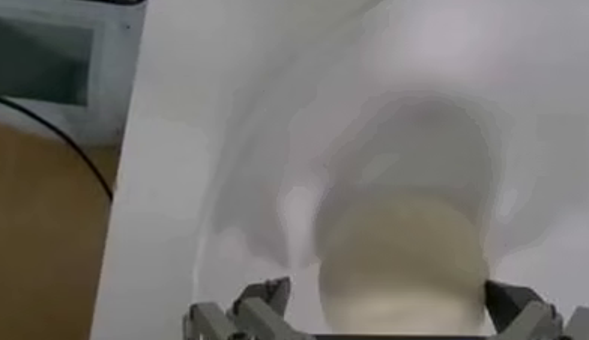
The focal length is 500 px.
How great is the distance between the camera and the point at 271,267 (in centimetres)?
24.6

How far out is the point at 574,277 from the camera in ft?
0.762

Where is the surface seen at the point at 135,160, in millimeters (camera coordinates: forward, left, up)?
(269, 80, 5)

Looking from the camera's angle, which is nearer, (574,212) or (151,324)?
(574,212)

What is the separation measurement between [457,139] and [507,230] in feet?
0.172

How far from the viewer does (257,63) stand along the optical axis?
266mm

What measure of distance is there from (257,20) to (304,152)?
7.8 centimetres

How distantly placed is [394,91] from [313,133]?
4.5cm

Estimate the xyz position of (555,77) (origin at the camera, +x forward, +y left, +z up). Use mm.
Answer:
(234, -130, 46)

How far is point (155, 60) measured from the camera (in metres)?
0.273

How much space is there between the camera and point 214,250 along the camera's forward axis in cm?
24.1

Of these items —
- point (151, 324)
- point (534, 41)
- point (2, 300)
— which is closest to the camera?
point (534, 41)

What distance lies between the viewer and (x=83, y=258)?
1081 mm

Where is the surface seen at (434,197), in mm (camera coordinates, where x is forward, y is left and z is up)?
(239, -69, -14)

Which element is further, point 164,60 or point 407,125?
point 164,60

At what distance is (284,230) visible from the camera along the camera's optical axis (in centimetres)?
24.6

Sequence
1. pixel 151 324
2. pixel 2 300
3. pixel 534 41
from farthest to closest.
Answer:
pixel 2 300, pixel 151 324, pixel 534 41

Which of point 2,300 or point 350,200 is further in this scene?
point 2,300

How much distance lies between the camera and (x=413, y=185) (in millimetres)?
244

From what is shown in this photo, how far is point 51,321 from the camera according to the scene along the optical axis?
108.9cm

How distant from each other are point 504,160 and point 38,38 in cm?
80.6

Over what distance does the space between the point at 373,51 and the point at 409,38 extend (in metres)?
0.019

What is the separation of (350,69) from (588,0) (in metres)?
0.120
